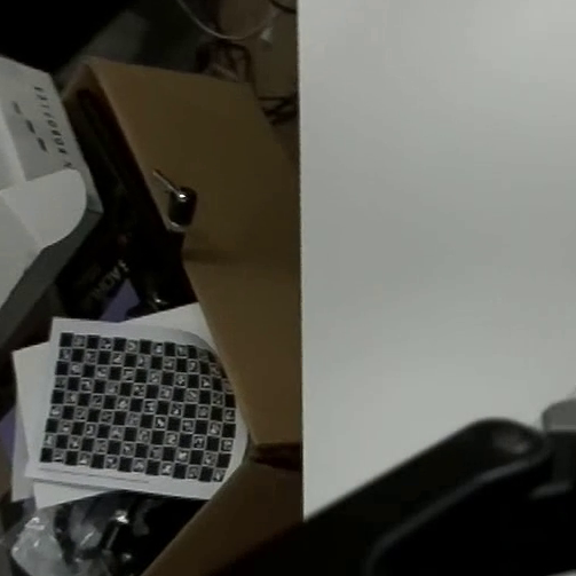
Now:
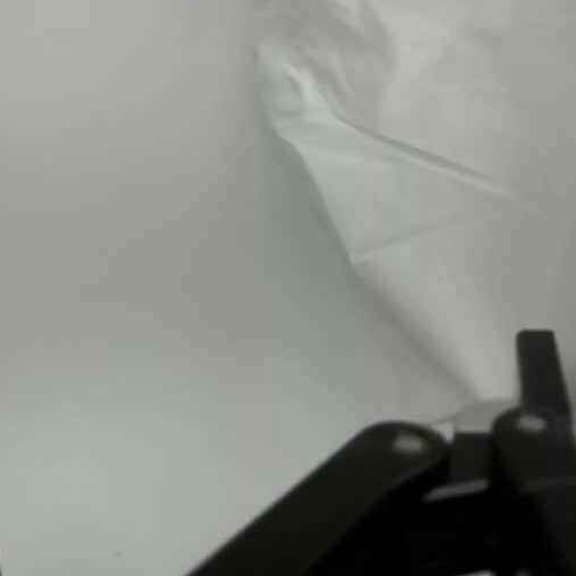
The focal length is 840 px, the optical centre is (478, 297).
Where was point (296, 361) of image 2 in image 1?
out of view
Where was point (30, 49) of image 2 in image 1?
hidden
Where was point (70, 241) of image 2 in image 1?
out of view
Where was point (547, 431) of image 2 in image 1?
on the gripper
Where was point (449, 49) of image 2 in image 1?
out of view
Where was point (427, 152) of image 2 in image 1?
out of view
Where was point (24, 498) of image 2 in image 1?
out of view
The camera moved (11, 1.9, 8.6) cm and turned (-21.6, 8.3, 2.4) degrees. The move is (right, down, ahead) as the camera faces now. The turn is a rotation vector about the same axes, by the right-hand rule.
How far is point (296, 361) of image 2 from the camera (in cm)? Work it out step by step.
Match in image 1: out of view, so can't triangulate
Depth by eye ≈ 33.2 cm
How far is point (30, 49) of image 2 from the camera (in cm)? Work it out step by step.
Match in image 1: hidden, so can't triangulate
Depth by eye ≈ 37.1 cm
